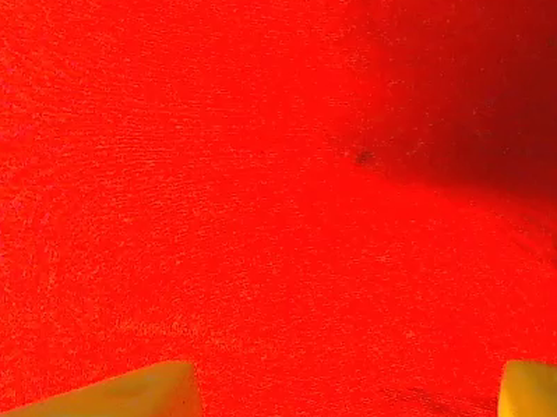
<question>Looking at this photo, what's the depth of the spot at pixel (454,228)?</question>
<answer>~12.1 centimeters.</answer>
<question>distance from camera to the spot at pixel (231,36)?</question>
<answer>~14.9 centimeters.</answer>
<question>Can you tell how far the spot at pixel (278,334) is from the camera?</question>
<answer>~15.4 centimeters.</answer>
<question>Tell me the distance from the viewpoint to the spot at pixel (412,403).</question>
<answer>~13.4 centimeters.</answer>
